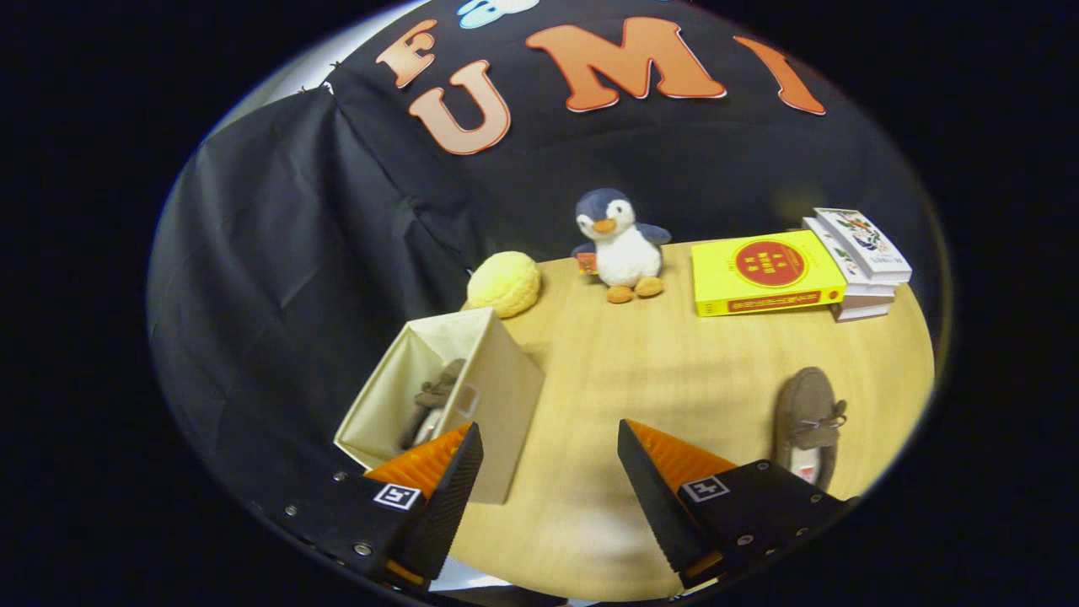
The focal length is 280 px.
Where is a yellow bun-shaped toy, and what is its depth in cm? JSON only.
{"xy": [503, 283], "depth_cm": 54.4}
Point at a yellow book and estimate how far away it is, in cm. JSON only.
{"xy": [773, 271], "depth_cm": 33.4}
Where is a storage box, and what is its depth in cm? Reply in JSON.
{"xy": [500, 382], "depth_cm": 32.3}
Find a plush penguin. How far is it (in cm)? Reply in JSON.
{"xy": [627, 241], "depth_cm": 44.9}
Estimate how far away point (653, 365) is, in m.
0.385
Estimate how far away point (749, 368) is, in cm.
30.4
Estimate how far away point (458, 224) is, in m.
0.895
